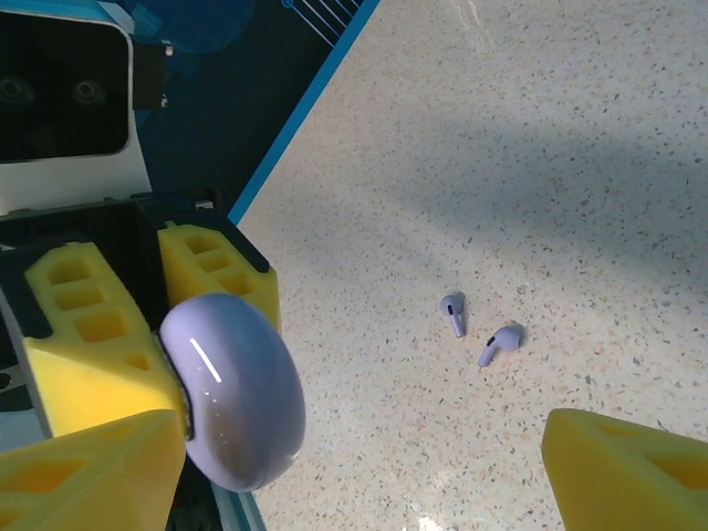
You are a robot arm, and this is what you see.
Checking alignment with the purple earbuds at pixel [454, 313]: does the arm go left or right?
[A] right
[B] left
A
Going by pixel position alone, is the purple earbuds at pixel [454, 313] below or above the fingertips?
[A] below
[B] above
B
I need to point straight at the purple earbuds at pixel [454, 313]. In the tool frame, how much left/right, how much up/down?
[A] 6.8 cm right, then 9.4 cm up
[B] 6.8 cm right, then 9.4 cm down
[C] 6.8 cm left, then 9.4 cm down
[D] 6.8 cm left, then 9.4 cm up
B
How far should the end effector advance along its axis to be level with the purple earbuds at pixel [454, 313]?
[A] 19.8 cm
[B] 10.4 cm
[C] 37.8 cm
A
